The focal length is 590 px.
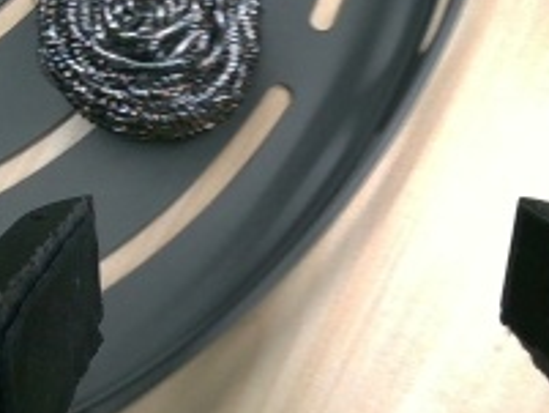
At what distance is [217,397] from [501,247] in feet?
0.31

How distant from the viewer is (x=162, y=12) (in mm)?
143

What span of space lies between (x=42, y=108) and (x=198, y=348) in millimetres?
85

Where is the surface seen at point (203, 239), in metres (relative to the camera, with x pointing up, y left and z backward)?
(-0.010, 0.021, -0.174)

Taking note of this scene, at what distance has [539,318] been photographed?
0.09 metres

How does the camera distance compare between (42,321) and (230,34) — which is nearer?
(42,321)

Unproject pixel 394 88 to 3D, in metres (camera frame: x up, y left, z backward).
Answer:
(0.036, -0.037, -0.182)

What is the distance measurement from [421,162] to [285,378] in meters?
0.08

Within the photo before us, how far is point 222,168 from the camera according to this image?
17.7cm

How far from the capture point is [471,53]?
7.34 inches

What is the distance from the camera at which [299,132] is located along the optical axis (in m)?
0.18

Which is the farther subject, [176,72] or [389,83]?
[389,83]

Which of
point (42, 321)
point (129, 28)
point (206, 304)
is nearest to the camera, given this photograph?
point (42, 321)

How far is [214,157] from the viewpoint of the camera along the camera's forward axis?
0.582 feet

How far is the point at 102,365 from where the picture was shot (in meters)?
0.17

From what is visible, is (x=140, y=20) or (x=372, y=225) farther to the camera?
(x=372, y=225)

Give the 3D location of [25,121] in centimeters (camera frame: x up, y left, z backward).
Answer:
(2.5, 7.5, -17.5)

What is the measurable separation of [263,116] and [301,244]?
0.04 meters

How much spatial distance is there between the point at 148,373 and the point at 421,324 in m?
0.08

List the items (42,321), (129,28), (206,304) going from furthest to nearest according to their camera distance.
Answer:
(206,304) → (129,28) → (42,321)

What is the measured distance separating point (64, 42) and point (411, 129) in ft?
0.34

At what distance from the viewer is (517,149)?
185 millimetres

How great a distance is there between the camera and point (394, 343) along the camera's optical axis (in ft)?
0.58
